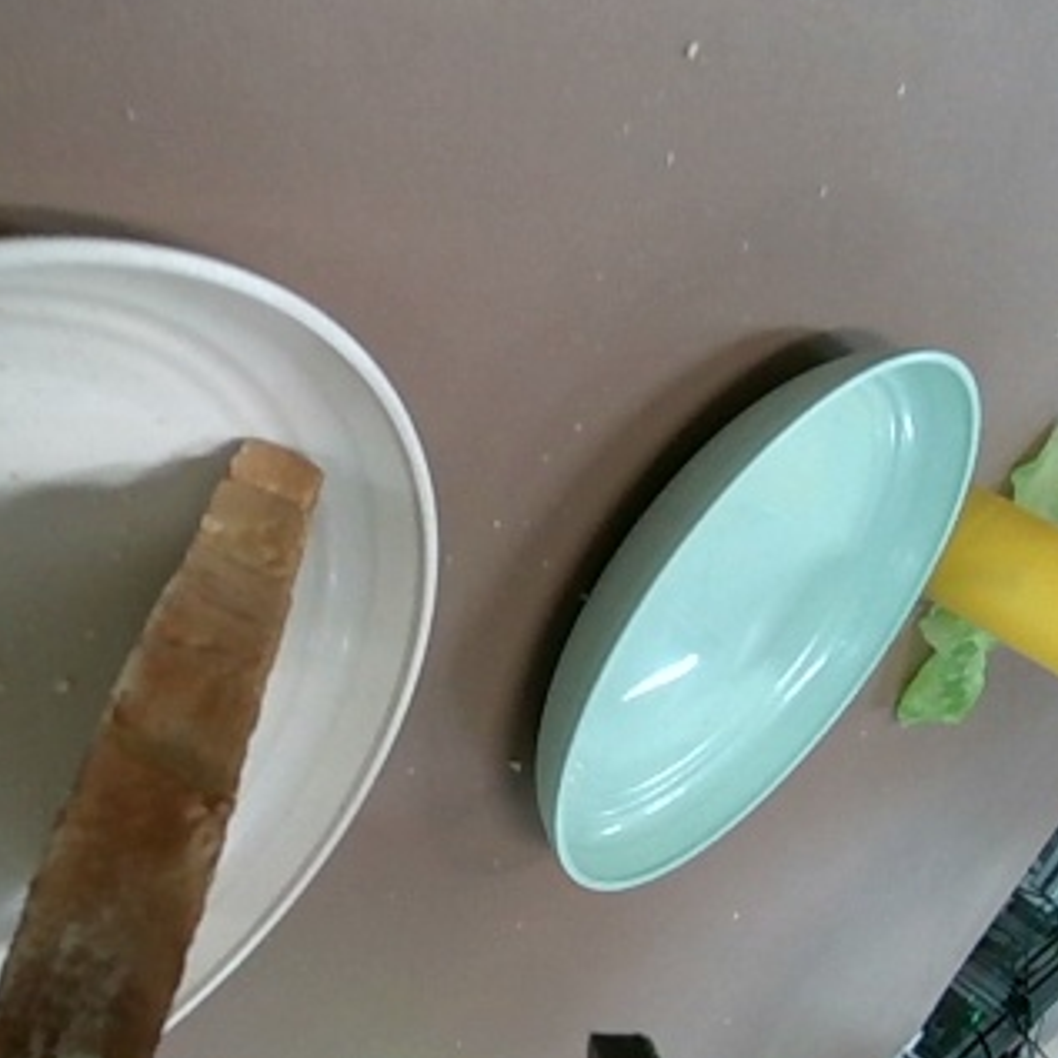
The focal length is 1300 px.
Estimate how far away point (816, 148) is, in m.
0.32
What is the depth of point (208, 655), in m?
0.20
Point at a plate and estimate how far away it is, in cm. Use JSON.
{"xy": [769, 582], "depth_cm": 44.0}
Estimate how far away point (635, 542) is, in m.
0.35
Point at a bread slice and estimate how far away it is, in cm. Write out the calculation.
Pixel: (85, 992)
Endpoints: (28, 894), (185, 952)
Size in pixels = sqrt((185 - 28)^2 + (952 - 894)^2) = 167 px
Actual size ≈ 2.2 cm
Distance = focal length * actual size / size in pixels = 1300 * 2.2 / 167 = 17.1 cm
